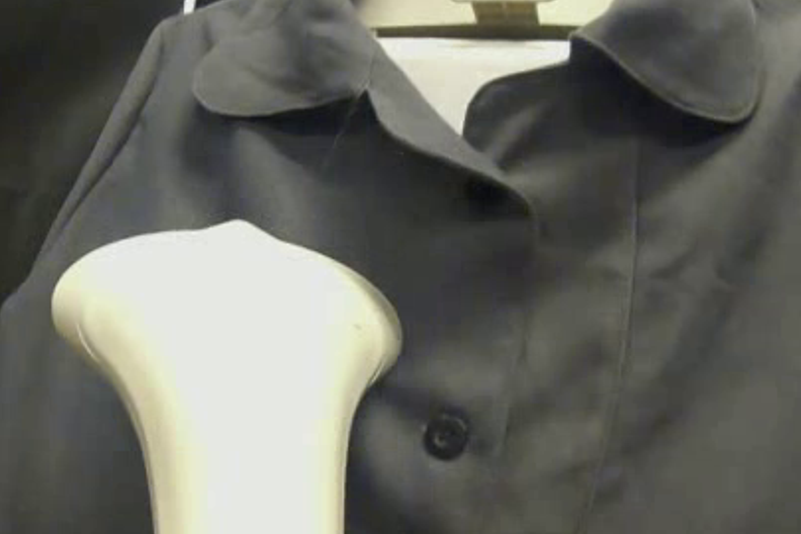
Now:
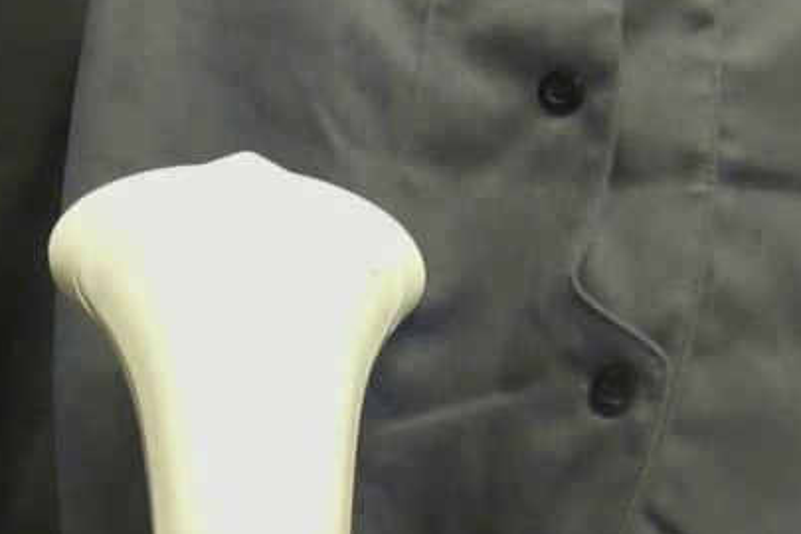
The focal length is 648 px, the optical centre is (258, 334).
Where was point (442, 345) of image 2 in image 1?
out of view
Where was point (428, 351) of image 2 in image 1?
out of view
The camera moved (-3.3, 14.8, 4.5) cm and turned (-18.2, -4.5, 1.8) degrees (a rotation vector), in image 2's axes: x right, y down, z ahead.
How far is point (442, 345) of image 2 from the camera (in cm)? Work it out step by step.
Match in image 1: out of view, so can't triangulate
Depth ~ 20.4 cm
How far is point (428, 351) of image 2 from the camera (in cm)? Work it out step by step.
Match in image 1: out of view, so can't triangulate
Depth ~ 20.7 cm
